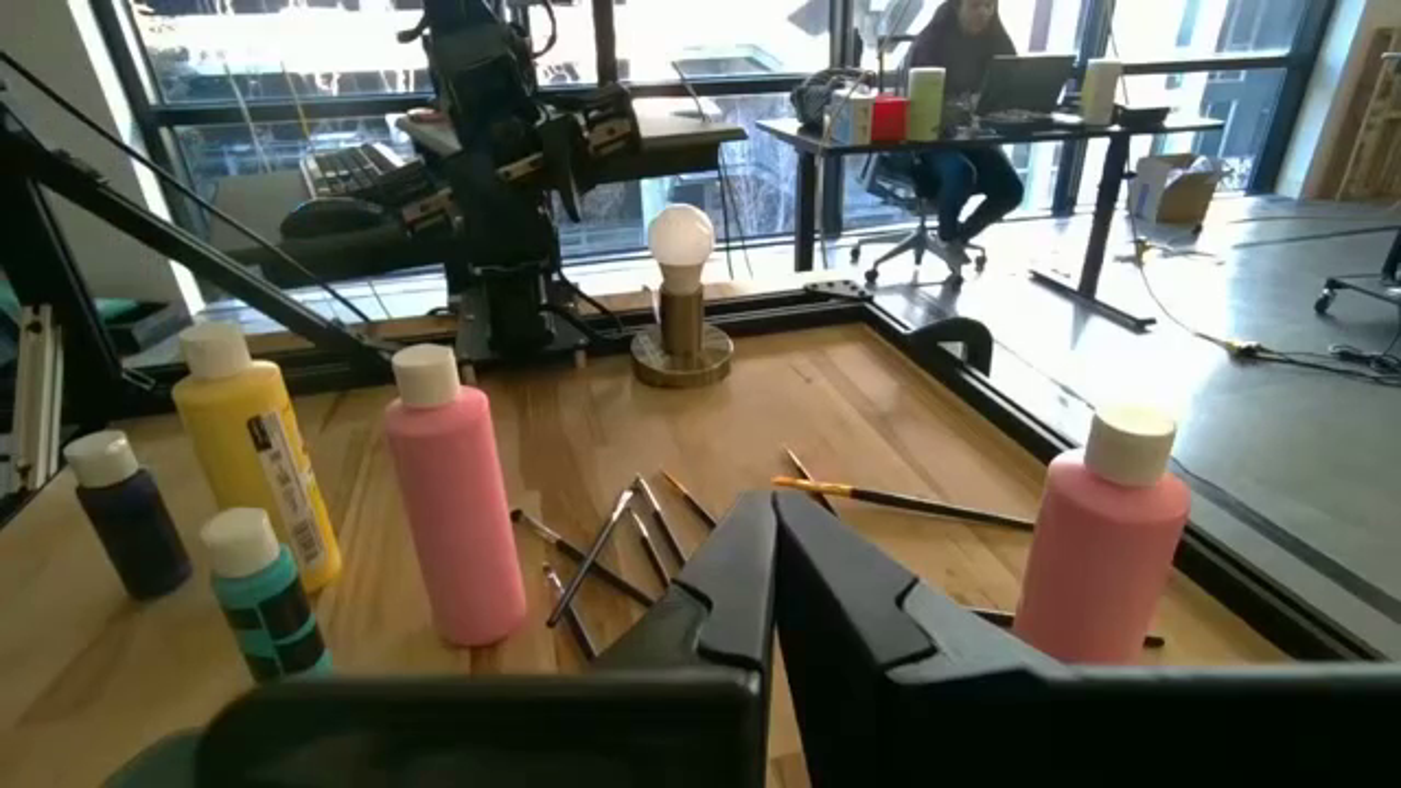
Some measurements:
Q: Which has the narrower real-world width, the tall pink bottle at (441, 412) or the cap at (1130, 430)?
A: cap
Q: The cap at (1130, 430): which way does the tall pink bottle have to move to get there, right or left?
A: right
